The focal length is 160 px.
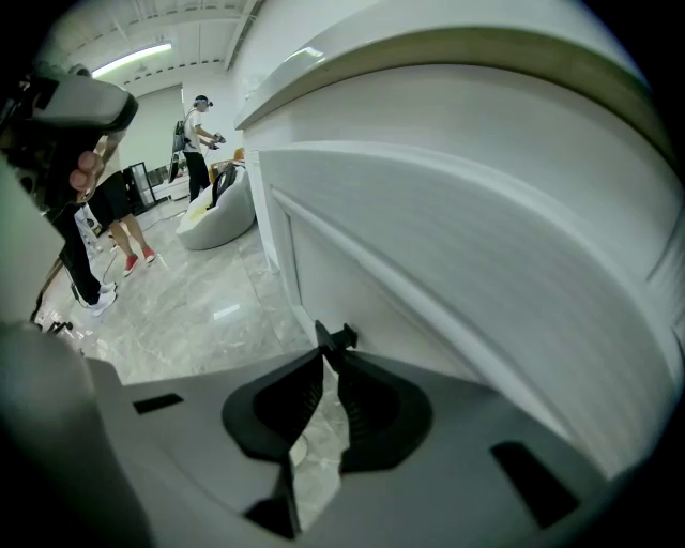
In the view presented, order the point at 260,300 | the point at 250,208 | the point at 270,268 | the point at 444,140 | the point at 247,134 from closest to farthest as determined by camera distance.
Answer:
the point at 444,140, the point at 247,134, the point at 260,300, the point at 270,268, the point at 250,208

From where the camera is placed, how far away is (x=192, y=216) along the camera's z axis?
1197mm

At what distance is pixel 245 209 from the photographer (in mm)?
1250

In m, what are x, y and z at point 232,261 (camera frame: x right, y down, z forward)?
(-0.777, -0.085, 1.073)

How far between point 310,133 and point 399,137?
0.169 metres

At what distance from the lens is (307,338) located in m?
0.674

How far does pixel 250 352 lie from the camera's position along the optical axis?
0.618 metres

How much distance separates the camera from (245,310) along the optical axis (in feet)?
2.532

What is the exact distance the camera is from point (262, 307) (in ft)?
2.595

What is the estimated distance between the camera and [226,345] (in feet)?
2.058

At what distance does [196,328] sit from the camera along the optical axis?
666 millimetres

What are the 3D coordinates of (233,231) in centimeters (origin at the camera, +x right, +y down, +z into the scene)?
(-91.7, -36.6, 126.1)

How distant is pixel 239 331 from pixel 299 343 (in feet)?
1.014

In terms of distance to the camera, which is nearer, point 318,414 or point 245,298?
point 318,414

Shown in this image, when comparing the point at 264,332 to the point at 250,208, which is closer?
the point at 264,332

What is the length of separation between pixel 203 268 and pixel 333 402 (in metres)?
1.226

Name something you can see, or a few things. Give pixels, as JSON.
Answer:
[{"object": "small black drawer handle", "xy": [338, 338]}]

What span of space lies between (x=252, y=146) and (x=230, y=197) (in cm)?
83.6
